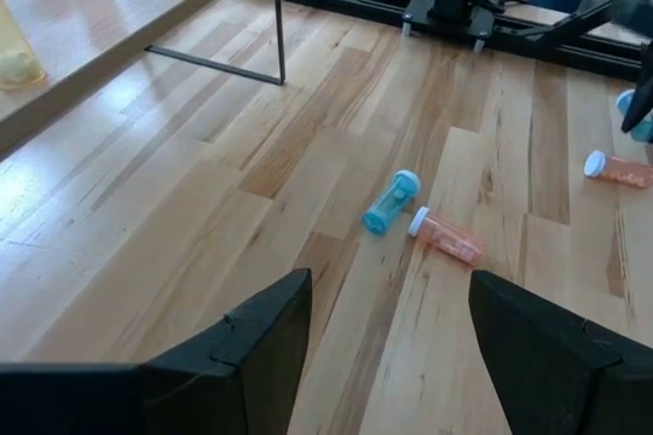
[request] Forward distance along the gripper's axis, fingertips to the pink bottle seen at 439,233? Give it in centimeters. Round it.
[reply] About 21 cm
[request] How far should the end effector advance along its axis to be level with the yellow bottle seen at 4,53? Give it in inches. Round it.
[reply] About 4 in
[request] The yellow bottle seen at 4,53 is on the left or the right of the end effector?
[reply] Left
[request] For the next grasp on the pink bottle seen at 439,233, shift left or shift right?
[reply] Right
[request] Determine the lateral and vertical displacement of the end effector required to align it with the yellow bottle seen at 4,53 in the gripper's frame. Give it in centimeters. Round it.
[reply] Left: 19 cm, then up: 7 cm
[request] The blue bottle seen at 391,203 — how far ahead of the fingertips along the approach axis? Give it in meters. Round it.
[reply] About 0.23 m
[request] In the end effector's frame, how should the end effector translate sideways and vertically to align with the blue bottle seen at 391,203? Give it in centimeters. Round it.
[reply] Right: 1 cm, then down: 5 cm
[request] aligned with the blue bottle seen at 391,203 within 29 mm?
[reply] No
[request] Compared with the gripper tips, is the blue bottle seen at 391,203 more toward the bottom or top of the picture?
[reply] Top
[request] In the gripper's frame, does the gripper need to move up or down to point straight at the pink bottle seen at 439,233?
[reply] Down
